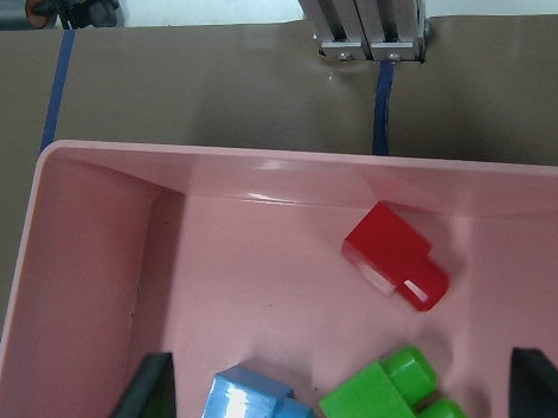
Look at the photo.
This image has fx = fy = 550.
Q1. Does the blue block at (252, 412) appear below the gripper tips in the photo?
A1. Yes.

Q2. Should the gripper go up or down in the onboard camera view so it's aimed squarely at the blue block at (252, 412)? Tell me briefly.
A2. The gripper should go down.

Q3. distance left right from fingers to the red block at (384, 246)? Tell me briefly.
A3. About 35 millimeters to the right.

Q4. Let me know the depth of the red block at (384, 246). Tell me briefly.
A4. Maybe 303 millimeters.

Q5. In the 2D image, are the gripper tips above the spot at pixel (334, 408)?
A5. Yes.

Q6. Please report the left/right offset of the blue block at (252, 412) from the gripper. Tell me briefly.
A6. About 37 millimeters to the left.

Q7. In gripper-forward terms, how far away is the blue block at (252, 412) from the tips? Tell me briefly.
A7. Around 127 millimeters forward.

